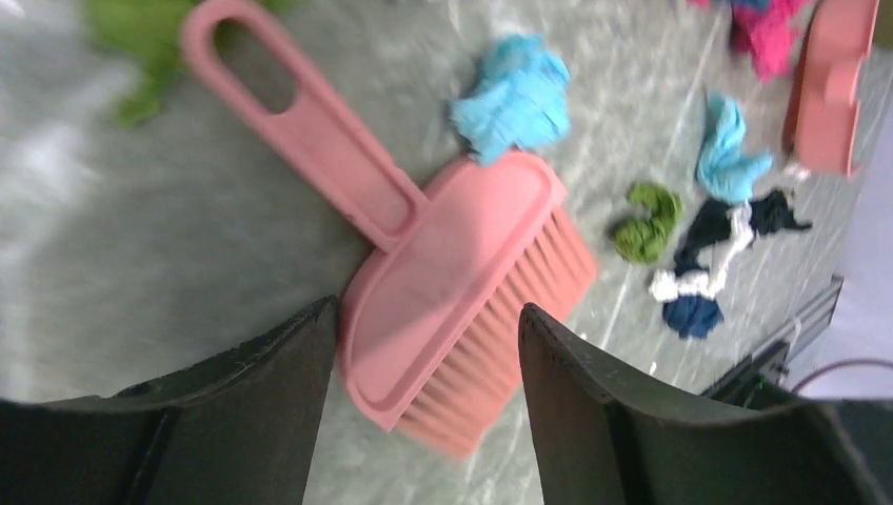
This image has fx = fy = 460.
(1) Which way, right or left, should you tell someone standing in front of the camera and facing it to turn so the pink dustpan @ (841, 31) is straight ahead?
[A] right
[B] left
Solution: B
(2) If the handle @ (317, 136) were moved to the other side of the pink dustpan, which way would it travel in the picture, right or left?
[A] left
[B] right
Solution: B
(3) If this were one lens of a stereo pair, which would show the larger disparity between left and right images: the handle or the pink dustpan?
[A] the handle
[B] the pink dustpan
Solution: A
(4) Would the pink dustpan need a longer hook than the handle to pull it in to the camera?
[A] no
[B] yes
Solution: B
